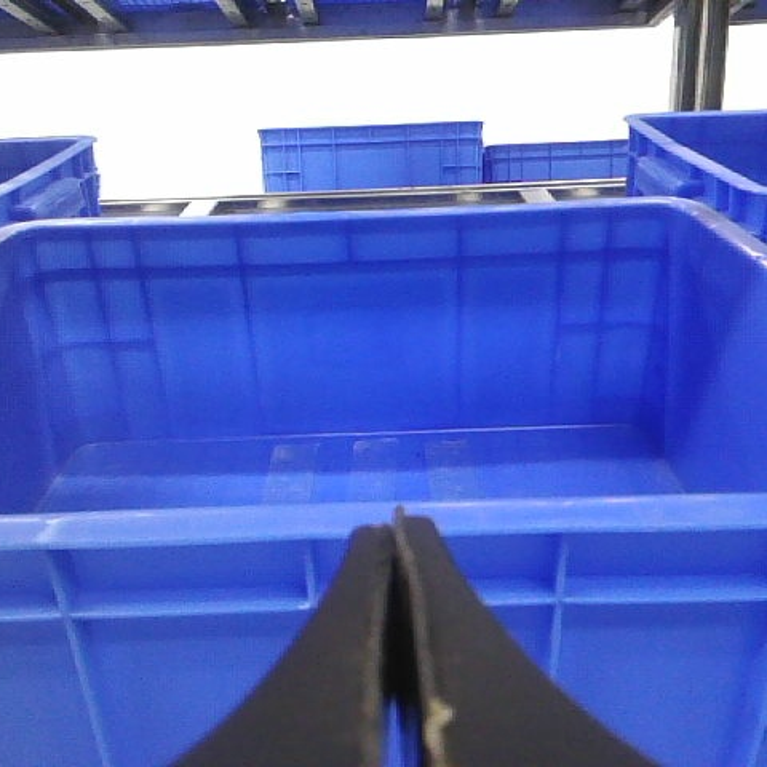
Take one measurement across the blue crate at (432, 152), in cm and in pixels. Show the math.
Physical size ≈ 42.5 cm
Opposite edges: (262, 161), (481, 152)
Size in the image = √((481 - 262)² + (161 - 152)²) = 219 px
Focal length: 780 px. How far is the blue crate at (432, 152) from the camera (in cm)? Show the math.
Depth = focal length · physical size / size in the image = 780 · 42.5 / 219 = 151.4 cm
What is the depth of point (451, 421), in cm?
54.8
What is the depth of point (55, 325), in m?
0.513
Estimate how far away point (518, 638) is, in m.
0.227
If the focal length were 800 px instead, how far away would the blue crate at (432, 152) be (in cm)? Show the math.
Depth = focal length · physical size / size in the image = 800 · 42.5 / 219 = 155.3 cm
